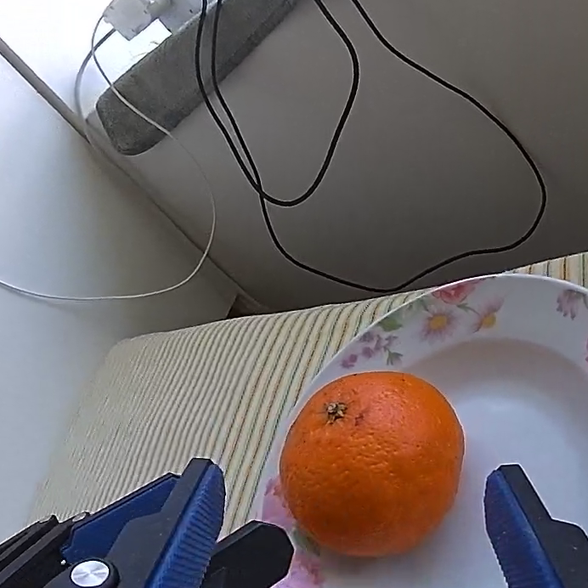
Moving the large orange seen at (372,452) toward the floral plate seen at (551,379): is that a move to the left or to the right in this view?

Right

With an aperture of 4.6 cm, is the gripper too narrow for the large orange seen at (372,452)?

Yes

